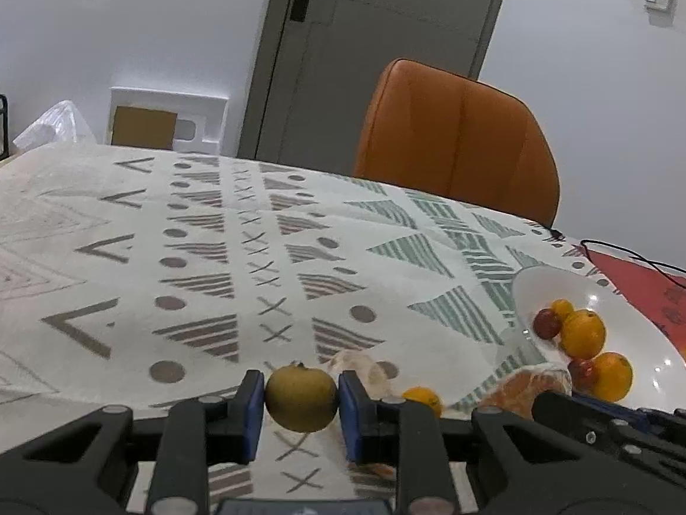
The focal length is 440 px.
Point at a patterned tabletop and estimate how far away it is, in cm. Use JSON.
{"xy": [14, 249], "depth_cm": 26.4}
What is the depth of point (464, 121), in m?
0.783
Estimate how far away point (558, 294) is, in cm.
34.6
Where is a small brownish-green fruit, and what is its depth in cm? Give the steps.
Position in the image: (301, 398)
Edge pixels: (291, 430), (310, 368)
Span in pixels = √((310 - 291)² + (430 - 368)²) = 65 px
Actual span ≈ 2.1 cm
Depth = focal length · actual span / span in pixels = 440 · 2.1 / 65 = 14.2 cm
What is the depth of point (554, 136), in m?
1.177
